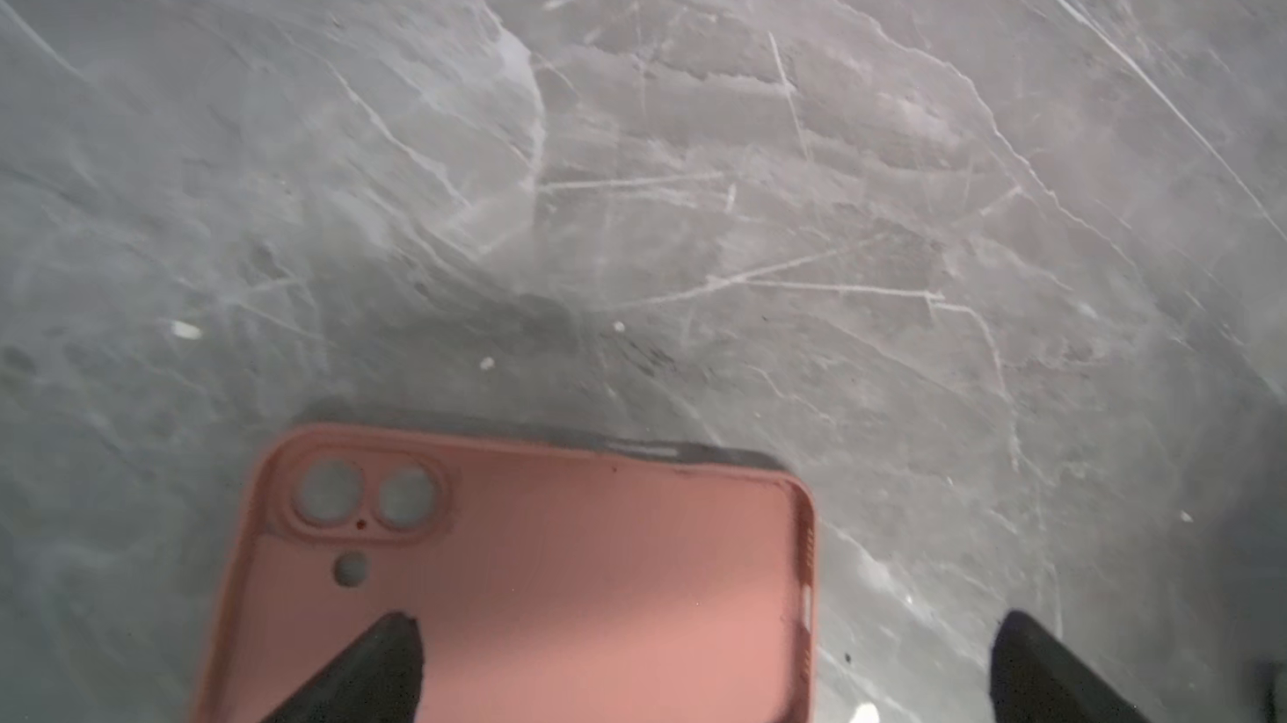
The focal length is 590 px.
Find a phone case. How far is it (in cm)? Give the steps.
Position in the image: (607, 584)
Edges: (219, 595), (812, 637)
Apparent span = √((812 − 219)² + (637 − 595)²) = 594 px
Real span ≈ 15.2 cm
Distance = focal length × real span ÷ apparent span = 590 × 15.2 ÷ 594 = 15.1 cm
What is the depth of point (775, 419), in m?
0.195
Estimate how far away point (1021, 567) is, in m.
0.217
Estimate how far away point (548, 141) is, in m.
0.189
